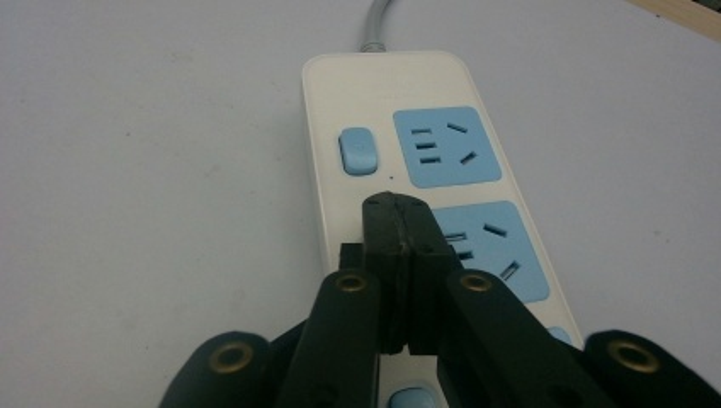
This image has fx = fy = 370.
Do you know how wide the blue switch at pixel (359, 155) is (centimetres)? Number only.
1.1
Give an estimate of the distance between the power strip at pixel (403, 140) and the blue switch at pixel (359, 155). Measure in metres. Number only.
0.019
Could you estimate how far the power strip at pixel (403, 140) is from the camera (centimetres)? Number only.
13.2
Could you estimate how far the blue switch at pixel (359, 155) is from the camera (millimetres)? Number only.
125
